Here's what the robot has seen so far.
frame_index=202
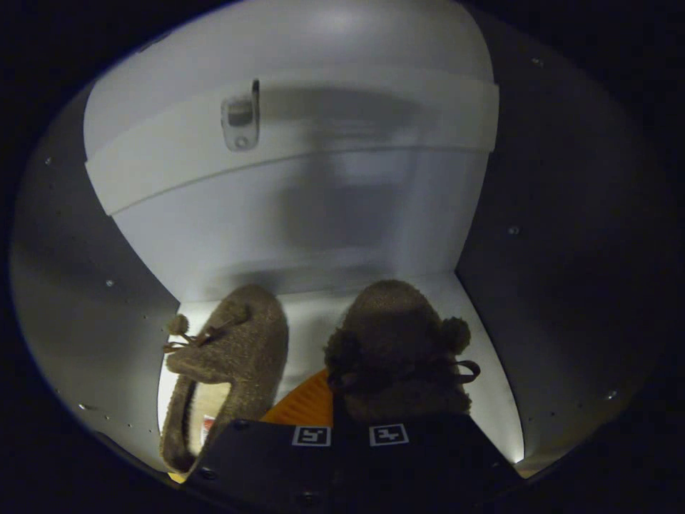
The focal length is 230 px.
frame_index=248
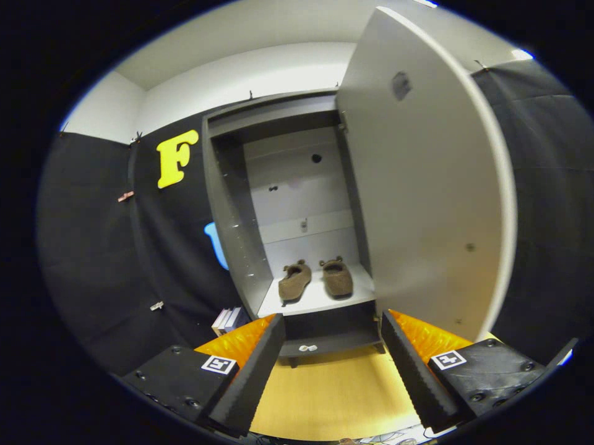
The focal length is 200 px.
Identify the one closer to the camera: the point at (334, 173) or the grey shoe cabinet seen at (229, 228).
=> The grey shoe cabinet seen at (229, 228)
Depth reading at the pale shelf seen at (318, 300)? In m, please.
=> Approx. 0.528 metres
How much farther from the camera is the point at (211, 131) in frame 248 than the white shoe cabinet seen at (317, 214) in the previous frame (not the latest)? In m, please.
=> 0.252 metres
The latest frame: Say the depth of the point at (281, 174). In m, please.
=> Approx. 0.725 metres
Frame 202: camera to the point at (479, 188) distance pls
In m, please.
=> Approx. 0.165 metres
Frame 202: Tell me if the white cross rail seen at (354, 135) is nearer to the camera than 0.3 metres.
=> Yes
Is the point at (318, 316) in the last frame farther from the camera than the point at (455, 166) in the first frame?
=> Yes
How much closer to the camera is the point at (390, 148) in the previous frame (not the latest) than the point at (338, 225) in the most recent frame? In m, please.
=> 0.598 metres
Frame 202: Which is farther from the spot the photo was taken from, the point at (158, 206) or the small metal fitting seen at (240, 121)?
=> The point at (158, 206)
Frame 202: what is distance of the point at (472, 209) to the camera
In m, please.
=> Approx. 0.182 metres
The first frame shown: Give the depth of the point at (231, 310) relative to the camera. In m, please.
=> Approx. 0.174 metres
